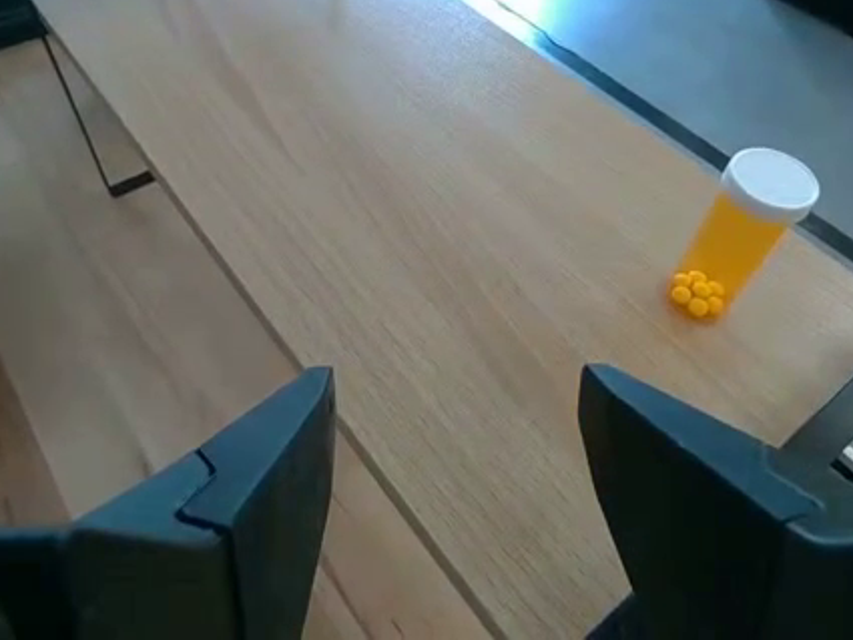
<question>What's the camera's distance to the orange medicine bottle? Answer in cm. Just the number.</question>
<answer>19.0</answer>
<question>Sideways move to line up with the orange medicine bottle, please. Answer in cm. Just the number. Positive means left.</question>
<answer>-9.6</answer>
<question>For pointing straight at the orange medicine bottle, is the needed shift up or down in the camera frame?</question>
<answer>up</answer>
